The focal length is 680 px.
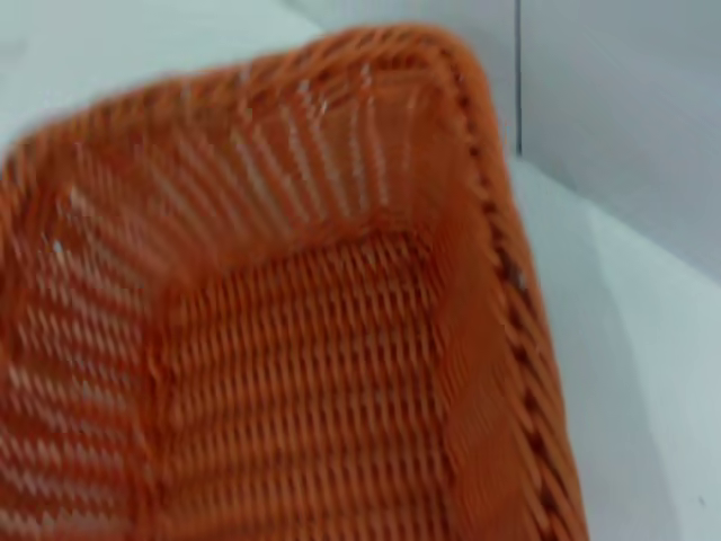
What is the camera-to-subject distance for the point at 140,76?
44.6cm

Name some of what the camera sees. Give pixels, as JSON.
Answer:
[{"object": "orange basket", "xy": [314, 361]}]
